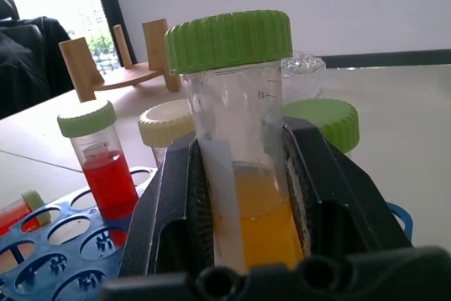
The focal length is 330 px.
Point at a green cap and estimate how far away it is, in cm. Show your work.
Location: (232, 39)
Edge pixels: (166, 49), (289, 31)
Size in pixels = √((289 - 166)² + (49 - 31)²) = 124 px
True size ≈ 3.0 cm
Depth = focal length · true size / size in pixels = 330 · 3.0 / 124 = 8.0 cm
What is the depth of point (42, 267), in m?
0.190
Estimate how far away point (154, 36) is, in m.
0.623
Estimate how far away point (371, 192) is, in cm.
6.6
